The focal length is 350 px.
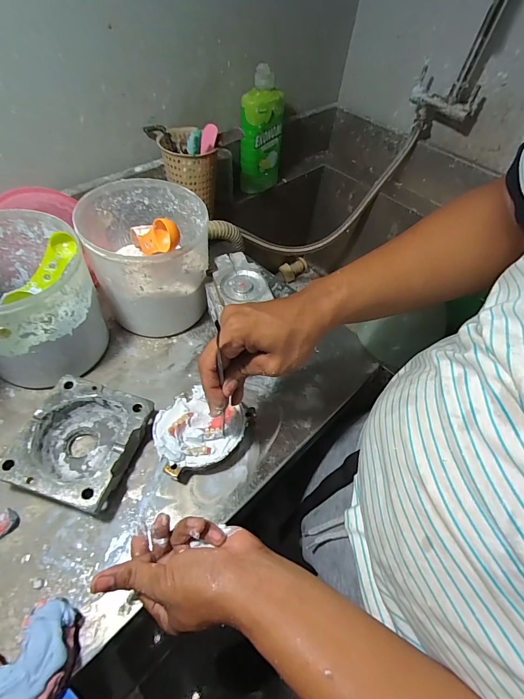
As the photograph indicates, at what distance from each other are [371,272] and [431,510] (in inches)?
8.42

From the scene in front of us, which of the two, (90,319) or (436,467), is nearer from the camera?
(436,467)

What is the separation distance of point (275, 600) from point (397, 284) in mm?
295

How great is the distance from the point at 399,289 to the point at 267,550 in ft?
0.90

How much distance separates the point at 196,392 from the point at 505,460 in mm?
321

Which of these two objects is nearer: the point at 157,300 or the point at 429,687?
the point at 429,687

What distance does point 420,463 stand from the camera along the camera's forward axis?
25.2cm

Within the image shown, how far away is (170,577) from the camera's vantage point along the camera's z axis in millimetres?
278

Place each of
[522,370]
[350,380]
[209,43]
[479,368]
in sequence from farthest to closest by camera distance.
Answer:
[209,43] → [350,380] → [479,368] → [522,370]

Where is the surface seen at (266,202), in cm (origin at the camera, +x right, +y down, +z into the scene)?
(1.0, -33.0, 78.8)

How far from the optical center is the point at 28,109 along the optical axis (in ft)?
1.52

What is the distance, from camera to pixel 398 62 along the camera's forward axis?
822 mm

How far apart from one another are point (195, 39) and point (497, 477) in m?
0.71

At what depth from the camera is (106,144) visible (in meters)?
0.56

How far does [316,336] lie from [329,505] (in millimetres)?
217

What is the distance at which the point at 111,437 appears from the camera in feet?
1.35

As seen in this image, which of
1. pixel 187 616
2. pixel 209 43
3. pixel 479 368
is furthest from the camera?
pixel 209 43

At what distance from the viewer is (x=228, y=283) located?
44.2 cm

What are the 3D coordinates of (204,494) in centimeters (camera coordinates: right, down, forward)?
(-6.3, 16.1, 39.0)

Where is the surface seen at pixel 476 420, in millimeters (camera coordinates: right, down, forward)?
(140, 46, 229)

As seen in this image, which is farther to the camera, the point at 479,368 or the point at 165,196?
the point at 165,196

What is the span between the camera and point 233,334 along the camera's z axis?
0.31 m

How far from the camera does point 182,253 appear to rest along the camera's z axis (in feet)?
1.34
